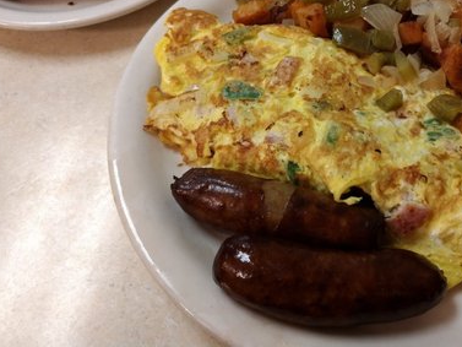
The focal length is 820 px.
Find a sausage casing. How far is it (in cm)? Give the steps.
Location: (326, 282)
Opposite edges: (213, 270), (444, 292)
Apparent size = √((444 − 213)² + (292 − 270)²) = 232 px
Physical size ≈ 10.4 cm
Depth = focal length × physical size ÷ apparent size = 820 × 10.4 ÷ 232 = 36.8 cm
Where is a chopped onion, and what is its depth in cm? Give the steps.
Location: (381, 16)
Opposite edges: (362, 10), (398, 22)
Apparent size = √((398 − 362)² + (22 − 10)²) = 38 px
Physical size ≈ 2.3 cm
Depth = focal length × physical size ÷ apparent size = 820 × 2.3 ÷ 38 = 49.6 cm
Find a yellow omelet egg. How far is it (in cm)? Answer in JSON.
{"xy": [369, 142], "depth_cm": 41.5}
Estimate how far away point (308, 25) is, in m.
0.484
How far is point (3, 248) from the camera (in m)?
0.435
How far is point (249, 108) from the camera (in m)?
0.431
